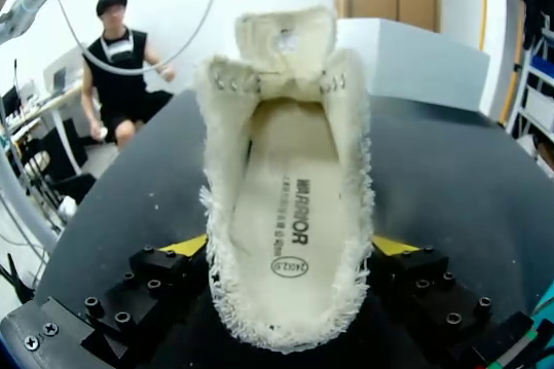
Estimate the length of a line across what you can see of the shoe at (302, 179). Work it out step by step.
Actual size ~ 7.3 cm
Opposite edges: (209, 185), (369, 176)
Size in the image = sqrt((369 - 209)**2 + (185 - 176)**2) = 160 px
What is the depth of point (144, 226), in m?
0.13
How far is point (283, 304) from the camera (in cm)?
8.0
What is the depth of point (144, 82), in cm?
103.8
